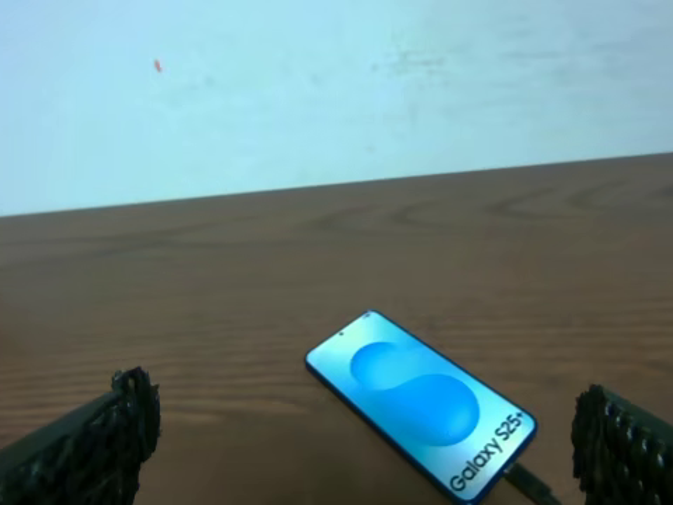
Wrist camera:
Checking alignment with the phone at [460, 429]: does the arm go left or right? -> right
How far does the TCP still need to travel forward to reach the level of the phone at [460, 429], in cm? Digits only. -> 13.3
